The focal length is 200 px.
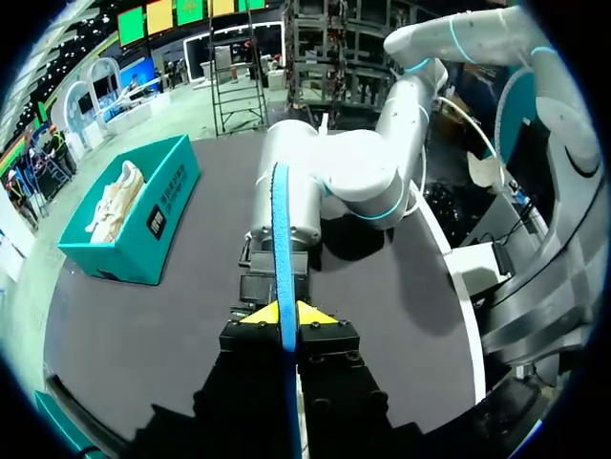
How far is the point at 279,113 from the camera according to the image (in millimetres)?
2724

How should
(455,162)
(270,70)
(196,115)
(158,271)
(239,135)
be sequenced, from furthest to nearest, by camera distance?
1. (270,70)
2. (196,115)
3. (455,162)
4. (239,135)
5. (158,271)

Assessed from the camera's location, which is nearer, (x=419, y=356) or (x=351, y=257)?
(x=419, y=356)

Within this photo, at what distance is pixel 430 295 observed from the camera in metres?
0.316

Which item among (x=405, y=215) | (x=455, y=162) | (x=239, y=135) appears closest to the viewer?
(x=405, y=215)

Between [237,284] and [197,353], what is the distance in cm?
14.6

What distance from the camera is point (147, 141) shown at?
2.541m

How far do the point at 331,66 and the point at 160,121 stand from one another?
3679 millimetres

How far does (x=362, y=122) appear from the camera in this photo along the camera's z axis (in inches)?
85.20

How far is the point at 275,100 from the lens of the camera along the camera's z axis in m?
3.229

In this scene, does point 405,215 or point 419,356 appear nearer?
point 419,356

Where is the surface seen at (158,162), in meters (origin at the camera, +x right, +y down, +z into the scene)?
(-0.431, -0.205, 0.487)

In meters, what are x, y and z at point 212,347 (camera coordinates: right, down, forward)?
(-0.139, 0.191, 0.264)

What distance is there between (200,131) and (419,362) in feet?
10.809

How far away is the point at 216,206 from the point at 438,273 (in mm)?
531

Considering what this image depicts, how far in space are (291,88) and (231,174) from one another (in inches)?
75.64

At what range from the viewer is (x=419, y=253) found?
1.238 ft

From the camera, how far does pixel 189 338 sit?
0.879 feet

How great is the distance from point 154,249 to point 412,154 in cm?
50.2

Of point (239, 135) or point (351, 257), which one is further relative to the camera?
point (239, 135)

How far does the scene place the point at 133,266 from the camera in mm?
267

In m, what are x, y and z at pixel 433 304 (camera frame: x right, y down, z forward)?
(0.260, 0.145, 0.305)

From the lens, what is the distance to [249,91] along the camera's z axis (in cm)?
335.4
